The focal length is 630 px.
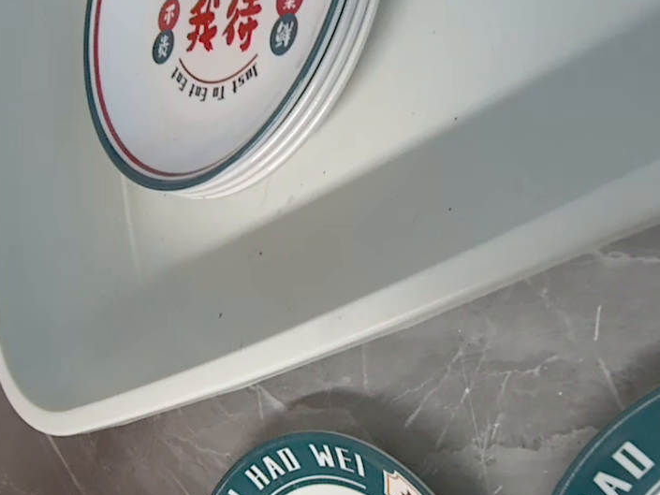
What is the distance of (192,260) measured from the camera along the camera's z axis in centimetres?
36.0

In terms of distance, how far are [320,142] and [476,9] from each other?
0.303ft

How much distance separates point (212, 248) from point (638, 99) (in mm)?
225

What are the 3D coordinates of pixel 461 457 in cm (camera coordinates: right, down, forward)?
(5.2, 7.7, 24.1)

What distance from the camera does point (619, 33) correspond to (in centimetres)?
21.7

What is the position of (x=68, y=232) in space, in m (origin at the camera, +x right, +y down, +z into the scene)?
(-0.138, -0.007, 0.357)

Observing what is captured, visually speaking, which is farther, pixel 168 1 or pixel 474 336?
pixel 168 1

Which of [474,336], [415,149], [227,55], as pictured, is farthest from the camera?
[227,55]

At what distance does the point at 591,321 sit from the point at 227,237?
0.197 metres

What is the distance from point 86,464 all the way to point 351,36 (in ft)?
1.006

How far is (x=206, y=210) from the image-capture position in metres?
0.357

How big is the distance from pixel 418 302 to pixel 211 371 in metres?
0.080

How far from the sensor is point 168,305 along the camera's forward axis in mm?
362

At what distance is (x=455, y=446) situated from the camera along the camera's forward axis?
24.4cm

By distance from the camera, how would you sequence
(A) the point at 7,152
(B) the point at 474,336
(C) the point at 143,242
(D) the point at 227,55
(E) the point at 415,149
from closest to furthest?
1. (B) the point at 474,336
2. (E) the point at 415,149
3. (D) the point at 227,55
4. (A) the point at 7,152
5. (C) the point at 143,242

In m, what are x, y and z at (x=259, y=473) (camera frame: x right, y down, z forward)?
(-0.031, 0.098, 0.292)

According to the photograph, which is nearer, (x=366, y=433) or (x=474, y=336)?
(x=474, y=336)

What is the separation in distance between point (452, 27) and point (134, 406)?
0.187 m

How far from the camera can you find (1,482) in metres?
0.485

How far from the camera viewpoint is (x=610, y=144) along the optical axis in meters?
0.214

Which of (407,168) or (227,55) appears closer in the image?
(407,168)

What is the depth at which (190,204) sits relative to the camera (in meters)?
0.366

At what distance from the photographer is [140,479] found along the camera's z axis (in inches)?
14.78
